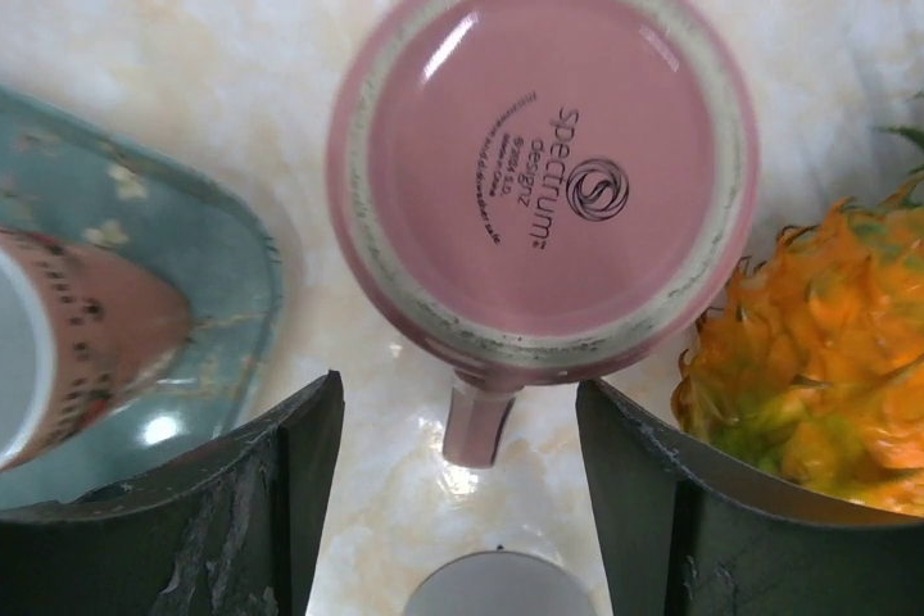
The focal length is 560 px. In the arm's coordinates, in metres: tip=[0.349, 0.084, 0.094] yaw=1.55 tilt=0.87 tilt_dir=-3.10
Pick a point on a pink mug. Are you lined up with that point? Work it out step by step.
Pink mug: at (544, 141)
Going straight down, the gripper lands at: (475, 363)
Offset right in the image ≈ 0.020 m
Offset up in the image ≈ 0.052 m
Image right, in the arm's axes = (cos(yaw), sin(yaw)) = (cos(1.55), sin(1.55)) = (0.021, 1.000)
Image up, in the arm's axes = (-sin(yaw), cos(yaw)) = (-1.000, 0.021)
Move = offset right × image right + offset up × image up = 0.020 × (0.021, 1.000) + 0.052 × (-1.000, 0.021) = (-0.052, 0.021) m
New position = tip + move = (0.349, 0.084) + (-0.052, 0.021) = (0.297, 0.105) m
Length of the move = √((-0.052)² + 0.021²) = 0.056 m
Lined up (within 0.02 m)? 0.056 ≥ 0.02, so no
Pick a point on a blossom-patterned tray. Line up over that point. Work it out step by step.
Blossom-patterned tray: at (31, 172)
Going straight down, the gripper lands at: (475, 363)
Offset right in the image ≈ -0.177 m
Offset up in the image ≈ 0.074 m
Image right, in the arm's axes = (cos(yaw), sin(yaw)) = (cos(1.55), sin(1.55)) = (0.021, 1.000)
Image up, in the arm's axes = (-sin(yaw), cos(yaw)) = (-1.000, 0.021)
Move = offset right × image right + offset up × image up = -0.177 × (0.021, 1.000) + 0.074 × (-1.000, 0.021) = (-0.078, -0.175) m
New position = tip + move = (0.349, 0.084) + (-0.078, -0.175) = (0.271, -0.091) m
Length of the move = √((-0.078)² + (-0.175)²) = 0.192 m
Lined up already (within 0.02 m)? 0.192 ≥ 0.02, so no
